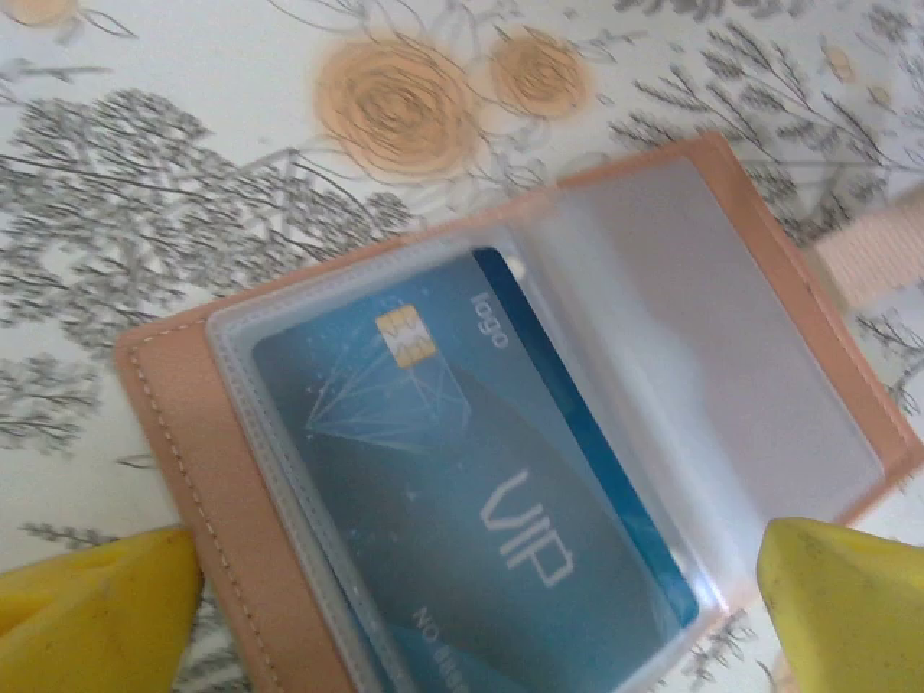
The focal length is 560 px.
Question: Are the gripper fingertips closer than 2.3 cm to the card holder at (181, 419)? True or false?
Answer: False

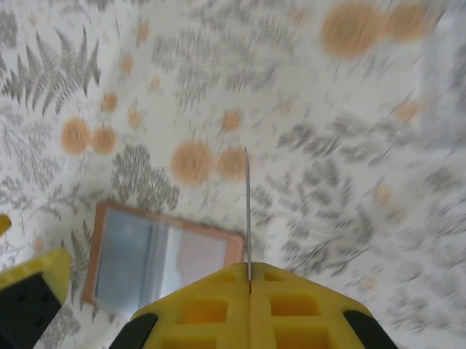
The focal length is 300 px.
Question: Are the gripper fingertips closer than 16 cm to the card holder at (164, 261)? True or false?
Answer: False

